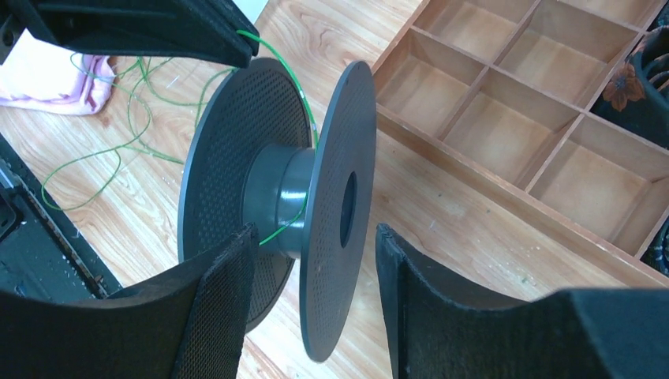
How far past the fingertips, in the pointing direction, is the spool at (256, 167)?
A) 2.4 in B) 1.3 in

A

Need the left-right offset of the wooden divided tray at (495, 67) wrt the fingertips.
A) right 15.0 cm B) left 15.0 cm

A

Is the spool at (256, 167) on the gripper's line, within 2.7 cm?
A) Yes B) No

B

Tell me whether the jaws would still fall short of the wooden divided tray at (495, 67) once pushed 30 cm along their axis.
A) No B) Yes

A

